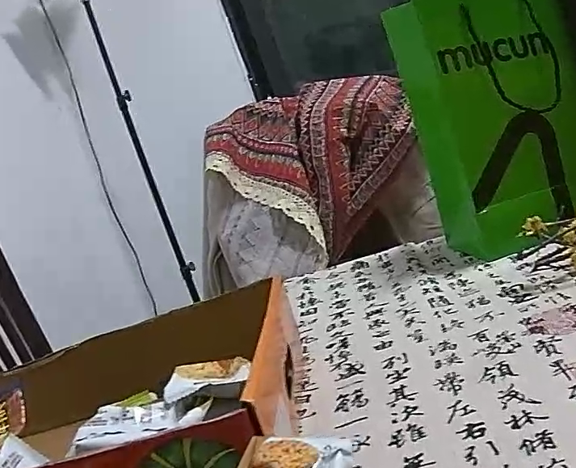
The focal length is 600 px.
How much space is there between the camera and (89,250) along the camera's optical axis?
5.969ft

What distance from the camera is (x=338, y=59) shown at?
2049 mm

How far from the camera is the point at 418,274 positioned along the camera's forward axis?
584 millimetres

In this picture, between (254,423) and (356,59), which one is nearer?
(254,423)

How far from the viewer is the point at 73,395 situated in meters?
0.499

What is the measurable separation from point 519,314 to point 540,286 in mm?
53

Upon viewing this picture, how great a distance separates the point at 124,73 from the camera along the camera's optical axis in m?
1.814

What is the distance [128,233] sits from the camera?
1927 mm

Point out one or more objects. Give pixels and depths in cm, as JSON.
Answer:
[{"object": "green paper bag", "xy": [494, 112], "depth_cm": 55.2}]

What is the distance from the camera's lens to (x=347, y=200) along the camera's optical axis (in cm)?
118.3

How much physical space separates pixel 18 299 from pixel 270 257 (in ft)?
1.901

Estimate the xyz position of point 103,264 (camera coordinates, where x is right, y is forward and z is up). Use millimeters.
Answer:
(-589, 1873, -83)

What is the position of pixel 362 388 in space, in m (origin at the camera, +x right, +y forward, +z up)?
(0.050, 0.393, -0.103)

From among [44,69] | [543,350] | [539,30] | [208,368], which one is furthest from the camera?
[44,69]

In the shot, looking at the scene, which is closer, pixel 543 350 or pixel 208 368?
pixel 543 350

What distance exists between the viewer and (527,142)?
56.2 centimetres

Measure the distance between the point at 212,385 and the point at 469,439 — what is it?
0.153 metres

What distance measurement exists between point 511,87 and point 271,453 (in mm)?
501
